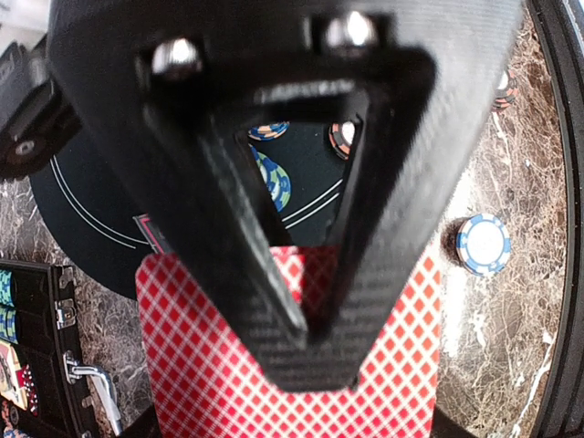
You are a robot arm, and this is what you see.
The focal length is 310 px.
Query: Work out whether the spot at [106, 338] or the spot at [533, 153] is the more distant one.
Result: the spot at [106, 338]
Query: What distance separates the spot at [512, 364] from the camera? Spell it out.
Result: nineteen centimetres
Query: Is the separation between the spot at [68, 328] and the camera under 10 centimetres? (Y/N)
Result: N
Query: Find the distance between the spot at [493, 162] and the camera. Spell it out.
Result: twenty centimetres
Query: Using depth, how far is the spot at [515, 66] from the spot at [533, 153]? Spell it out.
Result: eight centimetres
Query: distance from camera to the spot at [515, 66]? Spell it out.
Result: twenty centimetres
